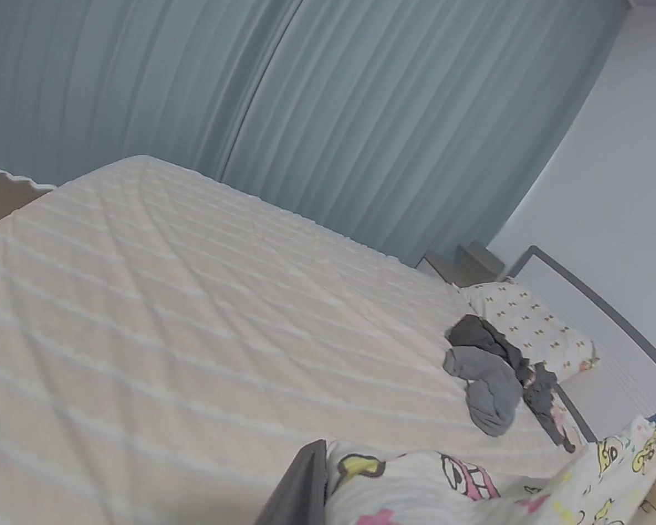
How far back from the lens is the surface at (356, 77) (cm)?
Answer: 121.7 cm.
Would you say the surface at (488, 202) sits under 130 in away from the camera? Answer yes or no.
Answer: Yes.
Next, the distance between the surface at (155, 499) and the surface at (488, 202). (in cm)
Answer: 201.6 cm.
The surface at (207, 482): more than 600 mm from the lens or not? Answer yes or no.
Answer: No.
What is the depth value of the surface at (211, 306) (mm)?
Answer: 510 mm.
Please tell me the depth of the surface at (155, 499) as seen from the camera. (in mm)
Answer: 207 mm.
